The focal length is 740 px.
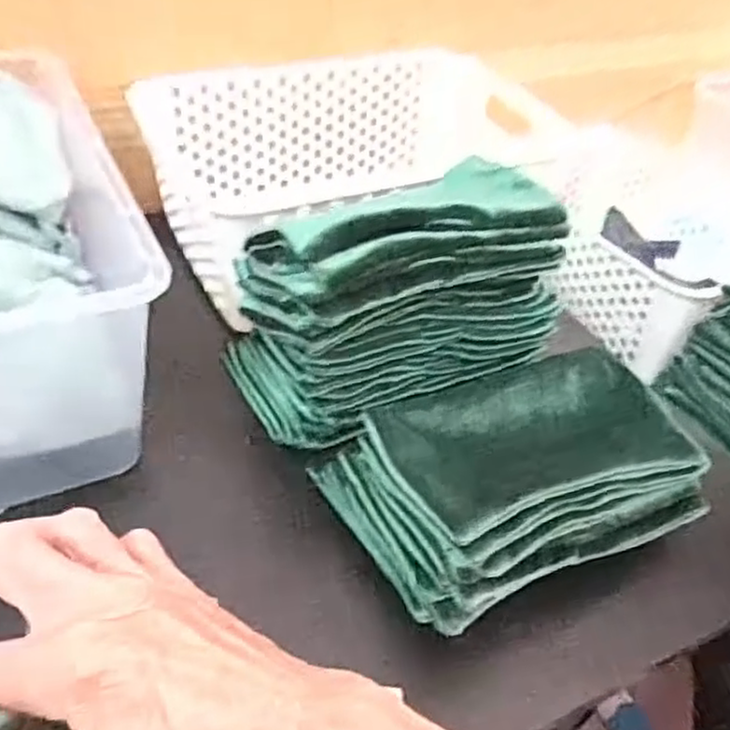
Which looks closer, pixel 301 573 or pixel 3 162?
pixel 3 162

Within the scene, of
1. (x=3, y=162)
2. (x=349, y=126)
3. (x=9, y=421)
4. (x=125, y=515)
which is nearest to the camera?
(x=9, y=421)

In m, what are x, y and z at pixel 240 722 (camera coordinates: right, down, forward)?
(-0.038, 0.108, 0.222)

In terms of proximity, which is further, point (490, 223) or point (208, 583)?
point (208, 583)

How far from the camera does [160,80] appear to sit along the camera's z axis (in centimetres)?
56.9

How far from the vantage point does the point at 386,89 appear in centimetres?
67.1

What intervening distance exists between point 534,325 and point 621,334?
0.208 m

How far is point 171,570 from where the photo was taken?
0.927 feet

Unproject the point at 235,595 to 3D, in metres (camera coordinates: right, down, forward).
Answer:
(-0.105, 0.187, 0.598)

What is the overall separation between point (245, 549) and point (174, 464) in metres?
0.091

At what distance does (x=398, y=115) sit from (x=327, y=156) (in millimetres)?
79

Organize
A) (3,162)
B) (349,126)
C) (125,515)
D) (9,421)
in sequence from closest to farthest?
(9,421) → (3,162) → (125,515) → (349,126)

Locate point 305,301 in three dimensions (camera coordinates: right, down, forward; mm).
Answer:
(-30, -32, 375)

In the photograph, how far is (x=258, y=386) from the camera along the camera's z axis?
0.479m

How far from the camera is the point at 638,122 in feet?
2.945

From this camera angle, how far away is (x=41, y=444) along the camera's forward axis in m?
0.388

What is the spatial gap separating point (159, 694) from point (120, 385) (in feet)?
0.718

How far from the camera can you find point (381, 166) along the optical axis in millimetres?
714

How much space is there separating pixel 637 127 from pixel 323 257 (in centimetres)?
67.8

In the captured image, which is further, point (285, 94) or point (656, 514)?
point (285, 94)

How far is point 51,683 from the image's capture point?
21.7 cm

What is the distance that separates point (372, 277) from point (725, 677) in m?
0.701

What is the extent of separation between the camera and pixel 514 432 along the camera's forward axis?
1.313 feet
